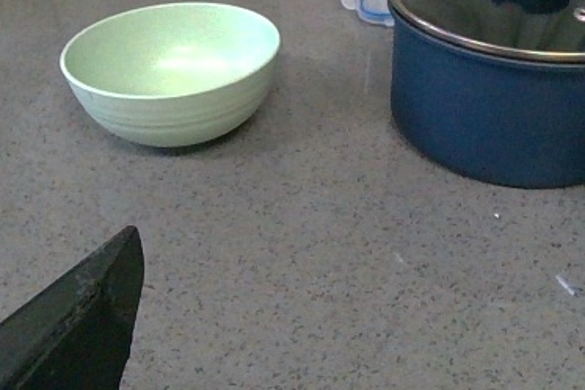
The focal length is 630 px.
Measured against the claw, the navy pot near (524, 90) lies right.
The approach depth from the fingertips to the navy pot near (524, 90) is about 20.7 cm.
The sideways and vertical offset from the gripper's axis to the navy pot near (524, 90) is 8.8 cm to the right and 8.5 cm down.
